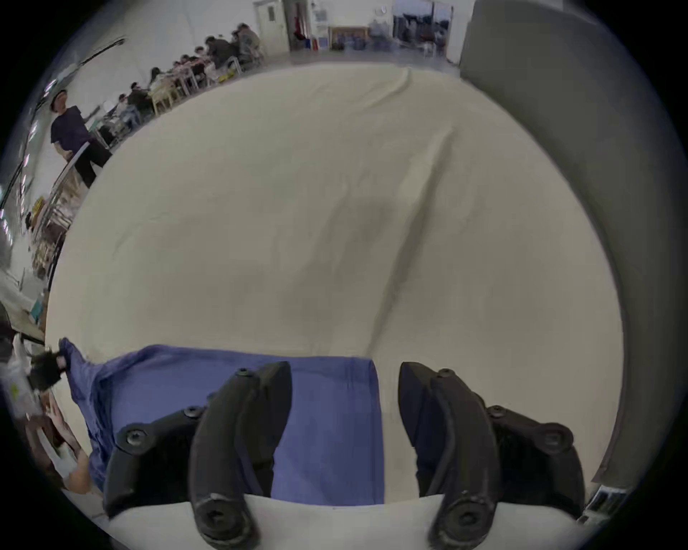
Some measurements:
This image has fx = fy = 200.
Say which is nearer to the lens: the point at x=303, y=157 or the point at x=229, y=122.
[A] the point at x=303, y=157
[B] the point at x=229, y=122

A

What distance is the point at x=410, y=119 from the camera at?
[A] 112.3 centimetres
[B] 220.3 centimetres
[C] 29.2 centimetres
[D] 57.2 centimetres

C

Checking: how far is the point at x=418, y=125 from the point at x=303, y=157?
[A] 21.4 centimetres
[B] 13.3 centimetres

A

